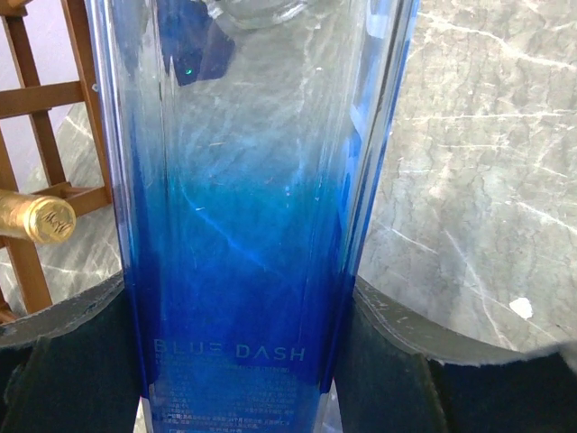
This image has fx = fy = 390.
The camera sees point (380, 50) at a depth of 7.8 cm.
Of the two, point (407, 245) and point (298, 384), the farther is point (407, 245).
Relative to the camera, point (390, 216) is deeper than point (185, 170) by 17.3 cm.
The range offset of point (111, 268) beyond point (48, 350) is 30.5 cm.
